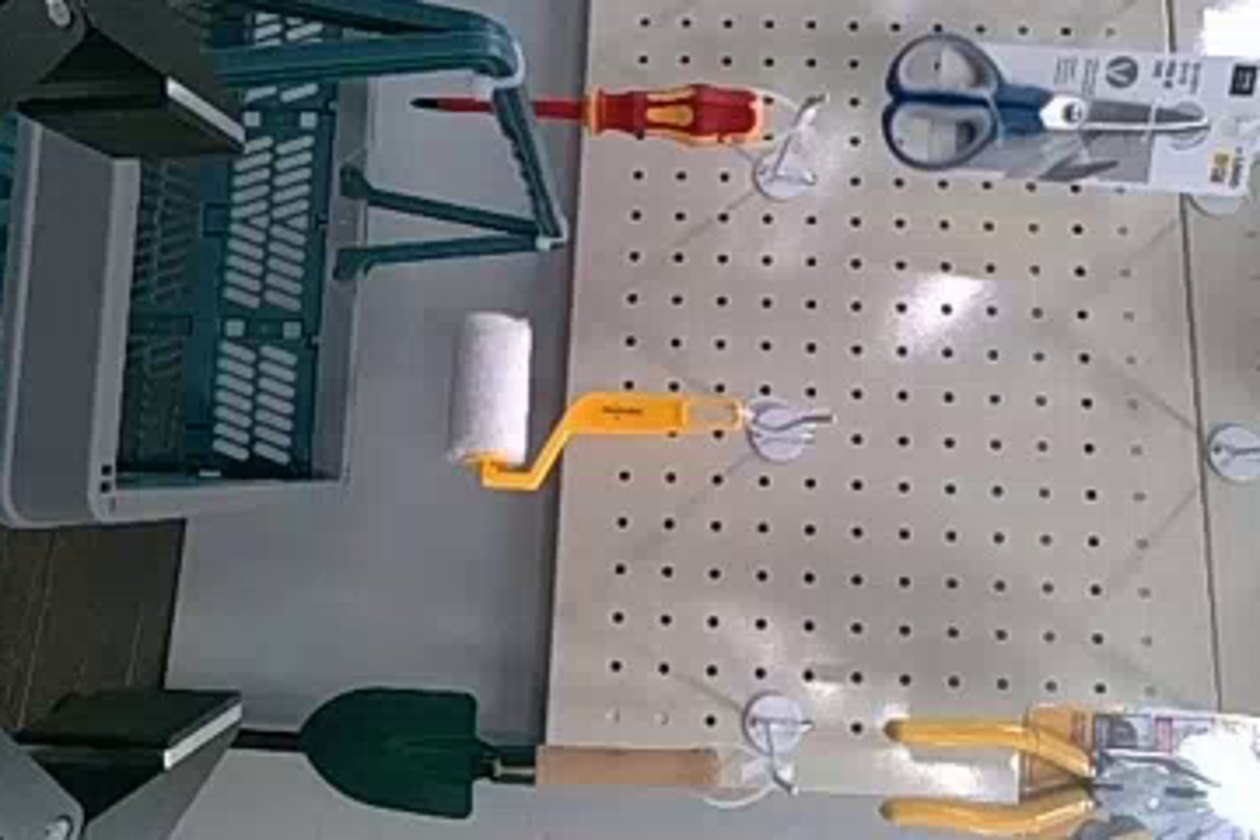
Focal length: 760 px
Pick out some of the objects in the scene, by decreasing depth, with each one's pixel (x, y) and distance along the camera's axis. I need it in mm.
metal pegboard hook: [785, 169]; 504 mm
metal pegboard hook: [778, 428]; 475 mm
metal pegboard hook: [775, 726]; 448 mm
red screwdriver: [694, 113]; 424 mm
blue scissors: [953, 103]; 411 mm
yellow paint roller: [491, 351]; 400 mm
yellow handled pliers: [1139, 789]; 357 mm

